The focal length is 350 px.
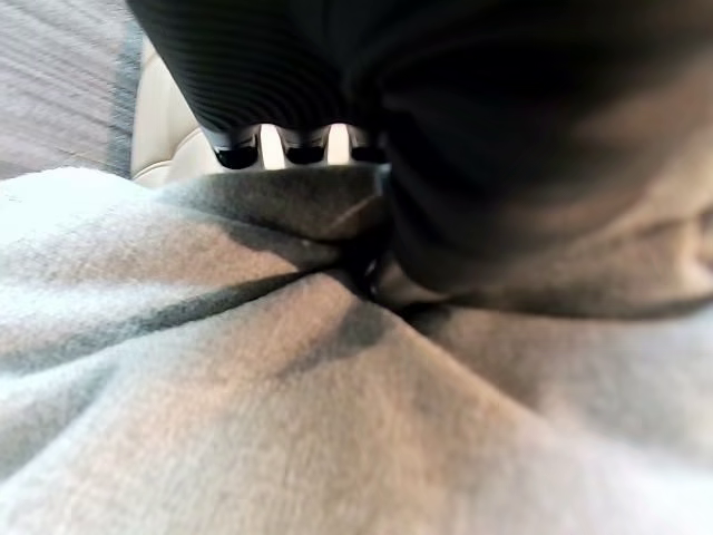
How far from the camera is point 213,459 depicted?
0.204 feet

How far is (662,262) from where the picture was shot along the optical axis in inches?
2.80

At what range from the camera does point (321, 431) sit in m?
0.066

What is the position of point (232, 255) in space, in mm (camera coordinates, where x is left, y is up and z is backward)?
(29, 7, -78)

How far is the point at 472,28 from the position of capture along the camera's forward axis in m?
0.037

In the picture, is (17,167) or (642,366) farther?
(17,167)

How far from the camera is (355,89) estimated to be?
2.14 inches

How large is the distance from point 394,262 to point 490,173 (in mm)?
32

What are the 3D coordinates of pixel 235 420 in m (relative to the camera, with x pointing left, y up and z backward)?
(0.024, -0.025, -0.065)

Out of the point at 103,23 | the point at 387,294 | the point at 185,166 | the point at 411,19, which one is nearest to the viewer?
the point at 411,19

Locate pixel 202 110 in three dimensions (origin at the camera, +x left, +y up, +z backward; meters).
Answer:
(0.045, 0.049, -0.098)

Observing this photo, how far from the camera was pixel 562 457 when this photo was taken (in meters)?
0.064

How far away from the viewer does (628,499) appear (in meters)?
0.061

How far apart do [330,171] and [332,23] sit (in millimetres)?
42

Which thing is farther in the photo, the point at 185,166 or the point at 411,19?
the point at 185,166

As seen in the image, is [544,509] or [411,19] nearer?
[411,19]

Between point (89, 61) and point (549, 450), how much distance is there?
0.850 m

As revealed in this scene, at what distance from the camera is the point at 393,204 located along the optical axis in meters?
0.067

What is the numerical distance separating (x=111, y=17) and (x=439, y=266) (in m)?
0.871

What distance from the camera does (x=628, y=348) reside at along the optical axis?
0.072 meters

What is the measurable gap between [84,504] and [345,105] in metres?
0.082

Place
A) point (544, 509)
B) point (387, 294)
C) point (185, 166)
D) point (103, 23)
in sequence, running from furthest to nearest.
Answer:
1. point (103, 23)
2. point (185, 166)
3. point (387, 294)
4. point (544, 509)

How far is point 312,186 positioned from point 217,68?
29 millimetres
